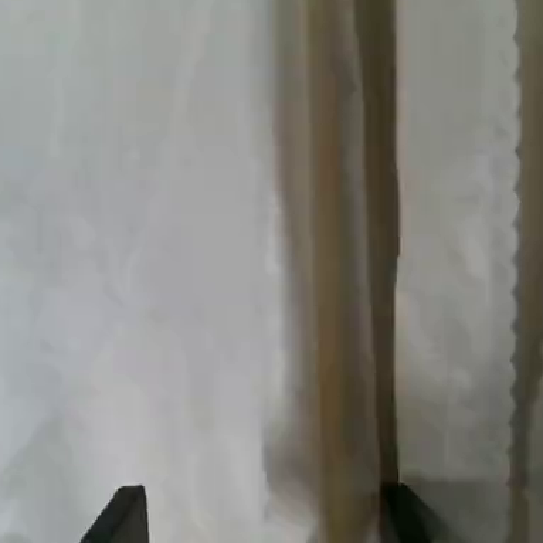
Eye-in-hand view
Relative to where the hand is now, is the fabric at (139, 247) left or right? left
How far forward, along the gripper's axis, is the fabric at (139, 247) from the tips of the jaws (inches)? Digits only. 2.7
